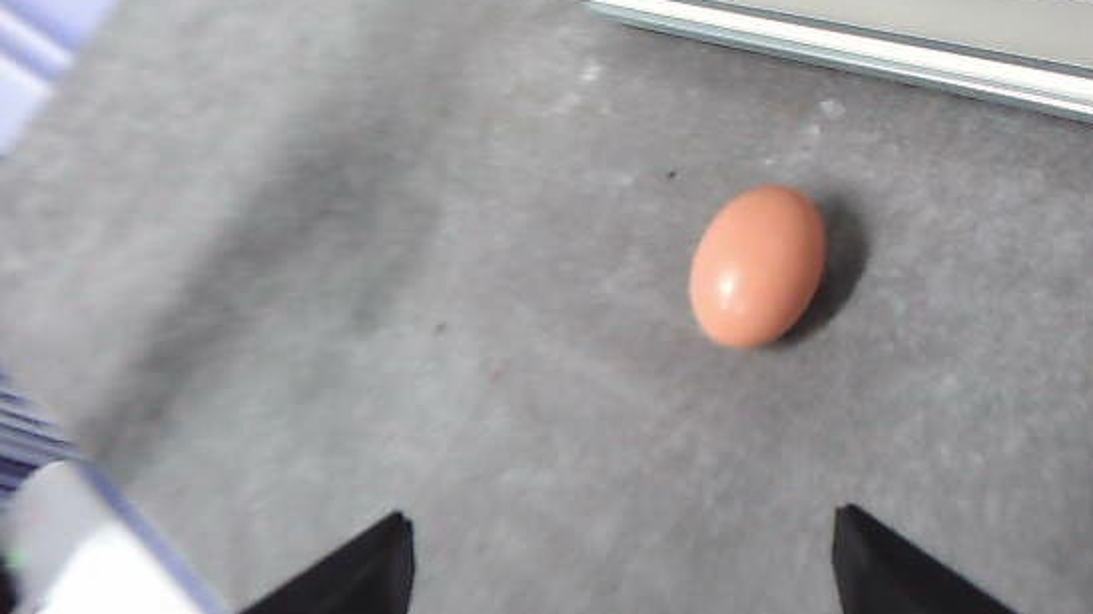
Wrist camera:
> width of the egg at (x=762, y=246) (cm)? Return JSON.
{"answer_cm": 4.4}
> So how far away from us is the egg at (x=762, y=246) in this picture (cm)? Return JSON.
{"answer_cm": 29.9}
